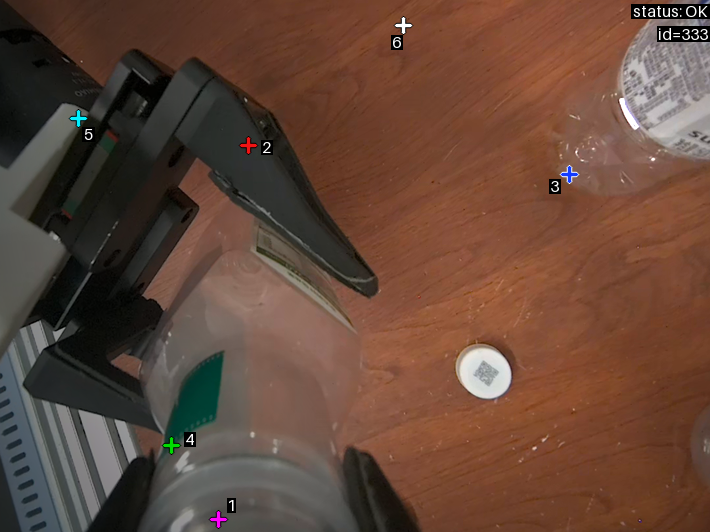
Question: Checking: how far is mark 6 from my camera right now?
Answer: 320 millimeters

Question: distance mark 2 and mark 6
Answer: 244 millimeters

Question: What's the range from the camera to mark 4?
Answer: 81 millimeters

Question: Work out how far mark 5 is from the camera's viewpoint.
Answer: 107 millimeters

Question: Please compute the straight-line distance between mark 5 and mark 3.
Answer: 285 millimeters

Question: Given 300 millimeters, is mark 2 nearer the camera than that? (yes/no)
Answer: Yes

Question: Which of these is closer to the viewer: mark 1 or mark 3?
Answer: Mark 1

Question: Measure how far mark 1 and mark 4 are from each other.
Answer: 21 millimeters

